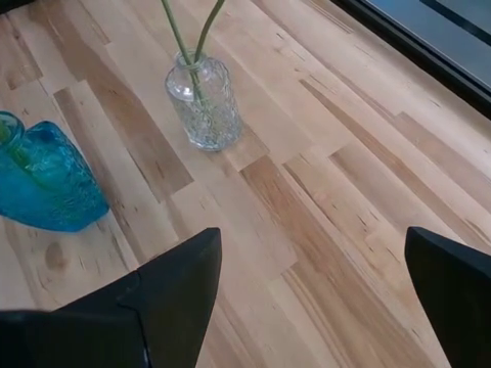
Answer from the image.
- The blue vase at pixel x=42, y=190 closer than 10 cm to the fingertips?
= No
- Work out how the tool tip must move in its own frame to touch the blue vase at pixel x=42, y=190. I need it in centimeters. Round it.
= left by 21, down by 4 and forward by 15
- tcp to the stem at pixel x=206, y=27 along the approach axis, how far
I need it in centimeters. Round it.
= 21
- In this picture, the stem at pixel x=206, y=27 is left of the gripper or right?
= left
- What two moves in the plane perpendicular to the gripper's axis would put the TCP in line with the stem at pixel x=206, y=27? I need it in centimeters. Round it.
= left by 8 and up by 8
